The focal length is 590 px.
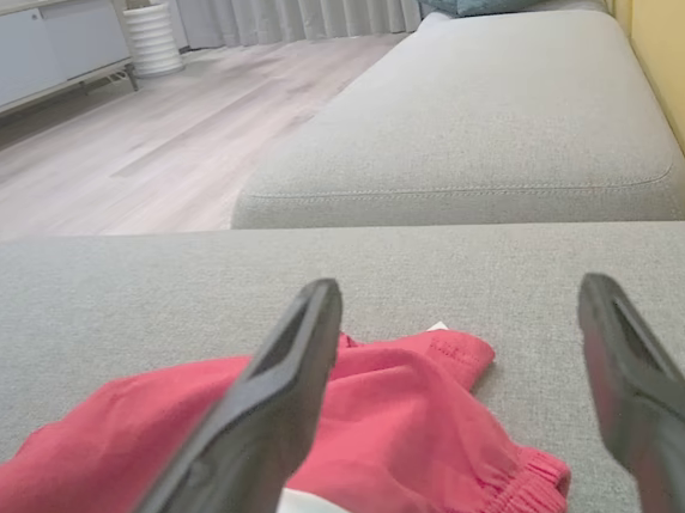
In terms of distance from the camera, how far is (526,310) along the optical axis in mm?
343

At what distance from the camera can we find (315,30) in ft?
12.984

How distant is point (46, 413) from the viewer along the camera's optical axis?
1.199ft

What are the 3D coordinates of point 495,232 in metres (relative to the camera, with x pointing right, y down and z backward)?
(0.122, -0.019, -0.459)

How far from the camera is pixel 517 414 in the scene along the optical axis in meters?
0.274

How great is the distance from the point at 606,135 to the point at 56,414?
599 mm

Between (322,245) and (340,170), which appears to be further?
(340,170)

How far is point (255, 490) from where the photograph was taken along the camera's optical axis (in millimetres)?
77

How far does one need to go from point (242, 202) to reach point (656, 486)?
0.715 m

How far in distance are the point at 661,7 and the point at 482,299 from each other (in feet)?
2.687

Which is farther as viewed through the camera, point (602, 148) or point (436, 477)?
point (602, 148)

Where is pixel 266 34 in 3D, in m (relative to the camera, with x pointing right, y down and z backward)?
(-0.496, -1.497, -4.085)

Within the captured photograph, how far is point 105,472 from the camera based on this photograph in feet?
0.730

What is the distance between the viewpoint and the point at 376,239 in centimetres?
48.3

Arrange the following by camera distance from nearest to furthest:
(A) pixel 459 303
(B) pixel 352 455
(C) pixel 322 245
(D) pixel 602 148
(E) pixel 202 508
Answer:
(E) pixel 202 508, (B) pixel 352 455, (A) pixel 459 303, (C) pixel 322 245, (D) pixel 602 148

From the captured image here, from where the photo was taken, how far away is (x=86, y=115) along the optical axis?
9.688 feet

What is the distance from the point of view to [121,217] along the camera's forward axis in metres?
1.700

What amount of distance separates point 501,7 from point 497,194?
1161 mm

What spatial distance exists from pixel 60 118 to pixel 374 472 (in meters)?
3.133

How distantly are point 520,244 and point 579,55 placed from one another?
2.360 ft

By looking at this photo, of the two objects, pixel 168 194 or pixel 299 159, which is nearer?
pixel 299 159

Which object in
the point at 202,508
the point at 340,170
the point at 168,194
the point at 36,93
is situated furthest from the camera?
the point at 36,93

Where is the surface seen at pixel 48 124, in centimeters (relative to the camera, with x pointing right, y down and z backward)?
(-129.5, -59.2, -288.6)
